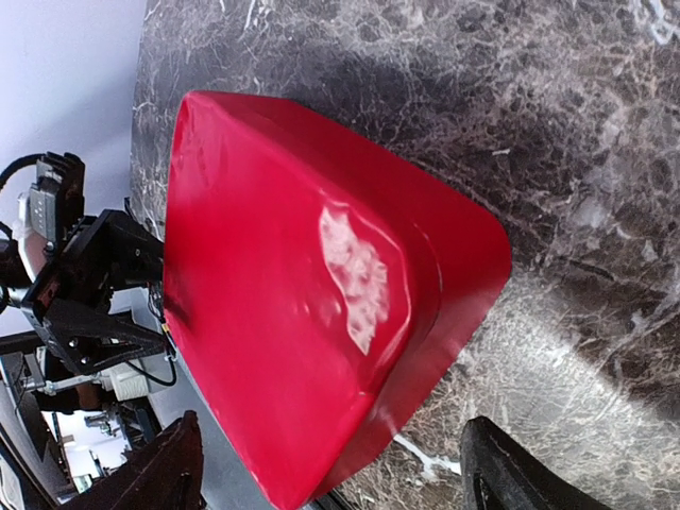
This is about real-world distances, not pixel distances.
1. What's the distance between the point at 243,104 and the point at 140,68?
Estimated: 0.496 metres.
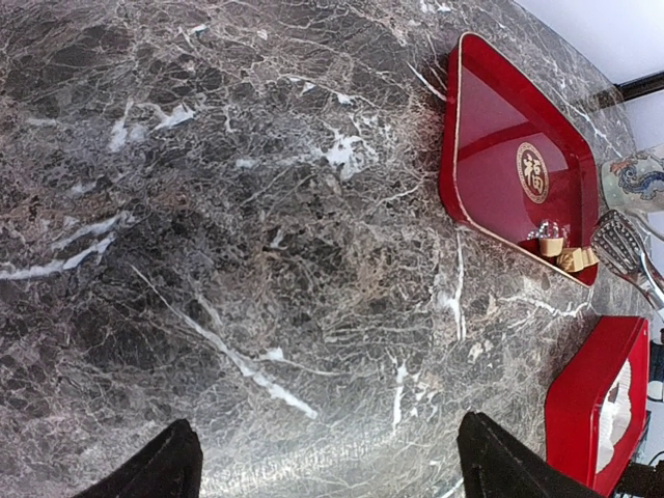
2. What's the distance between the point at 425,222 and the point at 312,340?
Estimated: 0.100 metres.
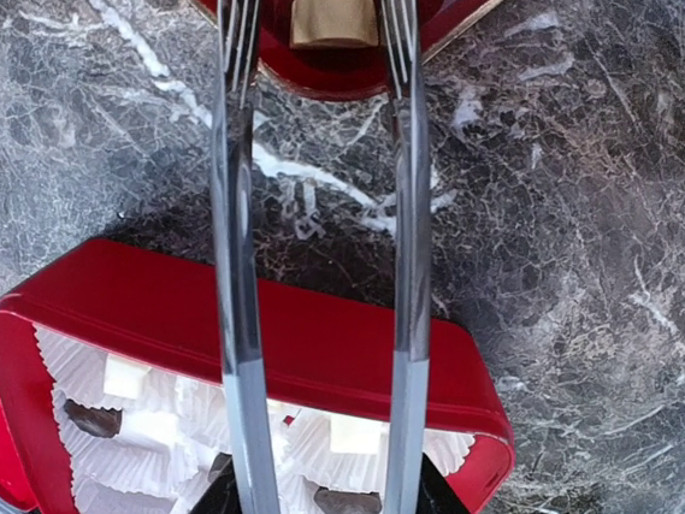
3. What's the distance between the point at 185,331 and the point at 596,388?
Estimated: 0.190 metres.
